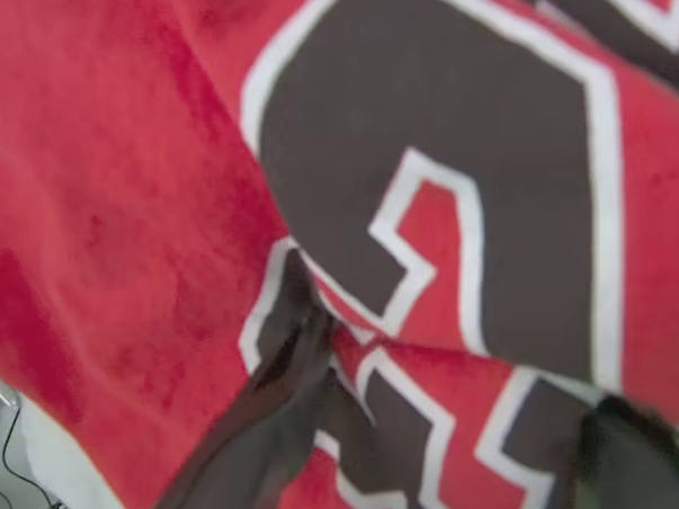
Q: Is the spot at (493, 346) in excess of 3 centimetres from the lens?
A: Yes
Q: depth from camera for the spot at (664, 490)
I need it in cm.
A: About 5.9 centimetres
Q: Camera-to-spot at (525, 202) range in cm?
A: About 5.8 centimetres
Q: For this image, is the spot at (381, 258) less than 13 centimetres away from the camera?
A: Yes
